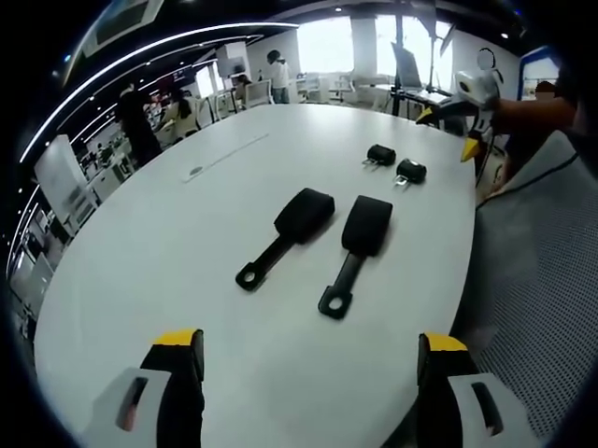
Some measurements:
- Which is farther from the spot the photo was taken from, the surface at 206,218 or the surface at 195,154?
(A) the surface at 195,154
(B) the surface at 206,218
- (A) the surface at 195,154
- Depth reading at the surface at 330,325?
(A) 12 centimeters
(B) 6 centimeters
(C) 18 centimeters
(D) 8 centimeters
- (C) 18 centimeters
- Camera distance of the surface at 358,355?
(A) 16 centimeters
(B) 27 centimeters
- (A) 16 centimeters
- Of the surface at 370,372 and the surface at 376,92, which sits deeper in the scene?
(A) the surface at 370,372
(B) the surface at 376,92
- (B) the surface at 376,92
- Tell me the distance between the camera and the surface at 299,96.
(A) 44 centimeters
(B) 164 centimeters
(C) 85 centimeters
(D) 318 centimeters
- (D) 318 centimeters
